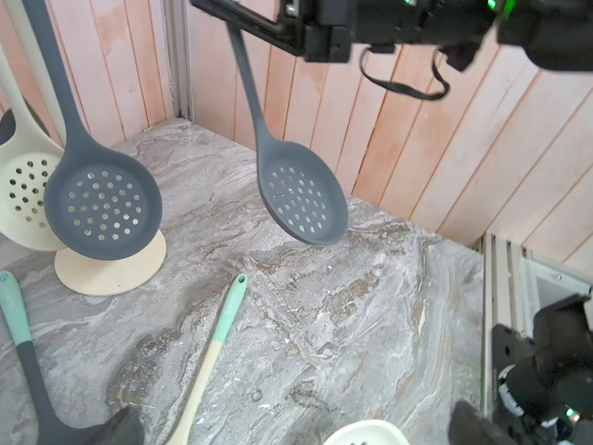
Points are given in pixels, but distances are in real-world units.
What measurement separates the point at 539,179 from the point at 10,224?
0.738 meters

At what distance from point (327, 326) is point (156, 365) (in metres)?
0.215

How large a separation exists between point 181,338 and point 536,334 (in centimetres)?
41.8

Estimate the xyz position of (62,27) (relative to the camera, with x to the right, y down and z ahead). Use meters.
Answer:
(-0.352, -0.274, 0.488)

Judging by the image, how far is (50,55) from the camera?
9.58 inches

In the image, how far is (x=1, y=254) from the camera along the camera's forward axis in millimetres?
413

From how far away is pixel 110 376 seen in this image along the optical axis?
33.5 cm

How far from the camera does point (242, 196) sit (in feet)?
1.905

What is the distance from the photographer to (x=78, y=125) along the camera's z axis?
28.1 cm

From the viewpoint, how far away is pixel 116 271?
16.56 inches

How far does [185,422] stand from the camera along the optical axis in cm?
30.8

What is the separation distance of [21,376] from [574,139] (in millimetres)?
794

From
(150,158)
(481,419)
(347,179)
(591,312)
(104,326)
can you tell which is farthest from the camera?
(347,179)

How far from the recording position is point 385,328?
0.439m

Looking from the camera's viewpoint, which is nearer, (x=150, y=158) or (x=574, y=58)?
(x=574, y=58)

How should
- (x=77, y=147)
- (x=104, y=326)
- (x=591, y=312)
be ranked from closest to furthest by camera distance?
(x=77, y=147) < (x=591, y=312) < (x=104, y=326)

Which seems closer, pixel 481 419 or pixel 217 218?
pixel 481 419

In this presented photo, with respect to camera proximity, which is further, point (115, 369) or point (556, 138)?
point (556, 138)

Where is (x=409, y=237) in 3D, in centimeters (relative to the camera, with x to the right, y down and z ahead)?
(20.9, 2.9, 58.5)

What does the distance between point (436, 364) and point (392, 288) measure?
0.388ft

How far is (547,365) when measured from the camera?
0.331 metres

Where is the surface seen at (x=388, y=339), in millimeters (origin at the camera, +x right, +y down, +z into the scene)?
(127, 152, 428)

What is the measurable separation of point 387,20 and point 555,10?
0.287ft
